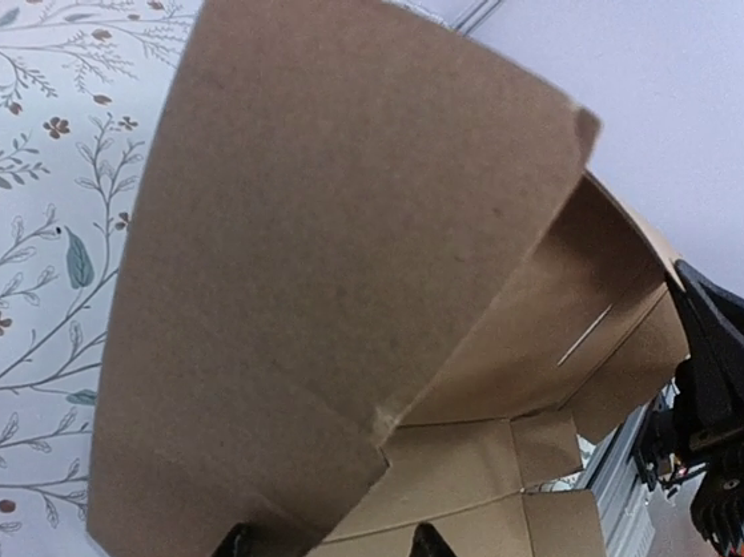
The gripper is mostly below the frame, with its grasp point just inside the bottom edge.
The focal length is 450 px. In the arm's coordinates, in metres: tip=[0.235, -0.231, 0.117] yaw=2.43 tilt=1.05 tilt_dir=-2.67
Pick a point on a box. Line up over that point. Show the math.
Box: at (379, 258)
Going straight down, the gripper lands at: (188, 535)
Gap right in the picture: about -0.025 m, ignoring height (the point only appears right of the landing spot because of the viewpoint)
Gap up in the picture: about 0.039 m
Picture right, in the arm's axes = (cos(yaw), sin(yaw)) = (cos(2.43), sin(2.43)) = (-0.757, 0.653)
Picture up, in the arm's axes = (-sin(yaw), cos(yaw)) = (-0.653, -0.757)
Move = gap right * picture right + gap up * picture up = -0.025 * (-0.757, 0.653) + 0.039 * (-0.653, -0.757) = (-0.007, -0.046) m
Goal = tip + move = (0.235, -0.231) + (-0.007, -0.046) = (0.228, -0.277) m
Distance to move = sqrt((-0.007)^2 + (-0.046)^2) = 0.047 m
Lined up already (within 0.02 m)? 0.047 >= 0.02, so no
